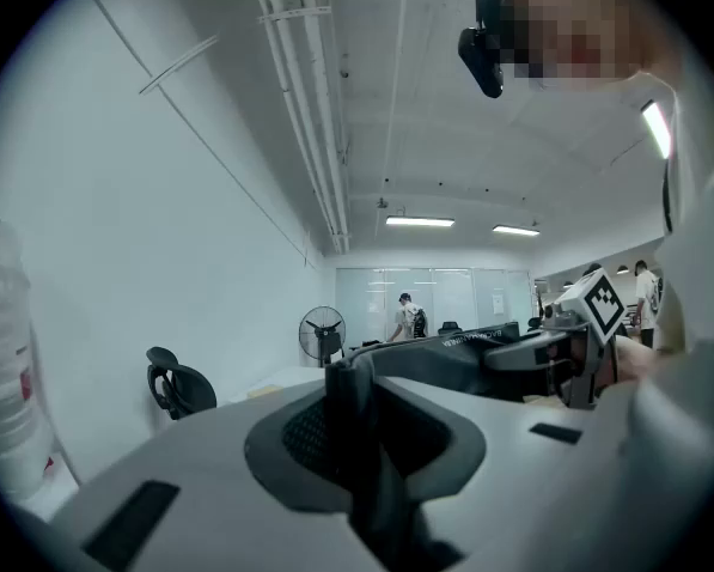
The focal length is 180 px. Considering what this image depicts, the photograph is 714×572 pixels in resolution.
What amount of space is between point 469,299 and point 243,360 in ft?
15.38

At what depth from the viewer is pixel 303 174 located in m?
2.54

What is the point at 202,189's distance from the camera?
2.507 feet

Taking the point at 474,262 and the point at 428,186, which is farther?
the point at 474,262

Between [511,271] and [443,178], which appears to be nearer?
[443,178]

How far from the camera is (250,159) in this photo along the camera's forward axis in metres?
1.19

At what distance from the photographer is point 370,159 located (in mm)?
2791

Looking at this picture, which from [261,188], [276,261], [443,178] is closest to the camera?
[261,188]

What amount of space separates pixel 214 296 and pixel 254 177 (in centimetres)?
104.3

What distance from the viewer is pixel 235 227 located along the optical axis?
1.11 m

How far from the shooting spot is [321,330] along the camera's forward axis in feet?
8.88

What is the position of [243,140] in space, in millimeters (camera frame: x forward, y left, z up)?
(1038, 888, 1131)

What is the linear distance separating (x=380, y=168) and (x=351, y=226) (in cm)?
172.0

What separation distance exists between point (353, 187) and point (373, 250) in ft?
5.13

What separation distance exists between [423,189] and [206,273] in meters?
3.88

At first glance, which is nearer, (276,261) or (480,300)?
(276,261)

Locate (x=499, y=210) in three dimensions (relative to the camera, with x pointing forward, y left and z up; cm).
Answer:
(344.8, -339.9, 182.2)

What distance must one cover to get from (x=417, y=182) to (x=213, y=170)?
3561 mm

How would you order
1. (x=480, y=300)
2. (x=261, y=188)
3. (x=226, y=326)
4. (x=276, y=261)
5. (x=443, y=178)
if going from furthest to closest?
(x=480, y=300) > (x=443, y=178) > (x=276, y=261) > (x=261, y=188) > (x=226, y=326)

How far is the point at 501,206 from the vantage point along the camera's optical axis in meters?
3.29

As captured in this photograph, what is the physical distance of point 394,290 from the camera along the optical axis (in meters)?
4.20

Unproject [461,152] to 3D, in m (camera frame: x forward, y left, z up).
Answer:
(2.440, -1.801, 2.325)

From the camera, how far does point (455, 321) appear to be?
399.8 centimetres
